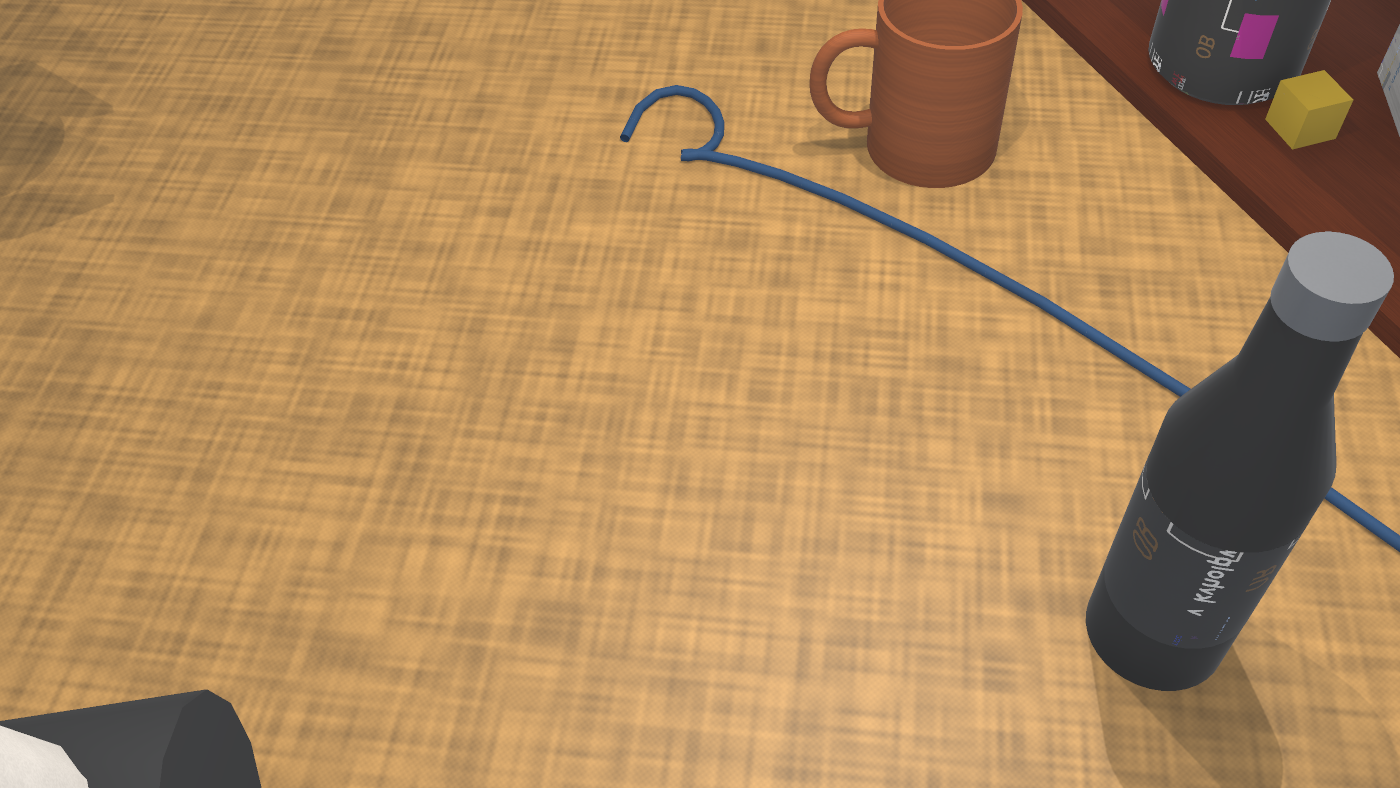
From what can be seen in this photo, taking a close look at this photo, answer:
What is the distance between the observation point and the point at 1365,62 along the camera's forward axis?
0.772m

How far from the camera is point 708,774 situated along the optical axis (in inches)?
20.80

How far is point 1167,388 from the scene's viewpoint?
64.1 centimetres

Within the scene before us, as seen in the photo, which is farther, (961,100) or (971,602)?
(961,100)

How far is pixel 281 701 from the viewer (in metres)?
0.557

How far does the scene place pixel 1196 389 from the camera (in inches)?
17.63

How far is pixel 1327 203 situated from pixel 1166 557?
32.8 centimetres

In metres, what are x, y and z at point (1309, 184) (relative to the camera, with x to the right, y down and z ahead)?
(0.343, -0.118, 0.709)

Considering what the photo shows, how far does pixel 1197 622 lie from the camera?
0.494 metres

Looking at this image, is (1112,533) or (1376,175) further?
(1376,175)

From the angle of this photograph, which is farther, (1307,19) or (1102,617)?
(1307,19)

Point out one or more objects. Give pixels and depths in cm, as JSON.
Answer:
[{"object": "block", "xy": [1308, 109], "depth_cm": 70.5}]

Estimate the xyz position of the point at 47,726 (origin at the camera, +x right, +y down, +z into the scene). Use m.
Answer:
(-0.199, 0.101, 0.385)

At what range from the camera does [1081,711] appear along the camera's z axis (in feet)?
1.767

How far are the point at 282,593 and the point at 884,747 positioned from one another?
28.5cm

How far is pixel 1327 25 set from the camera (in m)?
0.796

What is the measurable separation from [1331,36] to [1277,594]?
0.407 m

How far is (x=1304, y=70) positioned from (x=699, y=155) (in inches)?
14.70
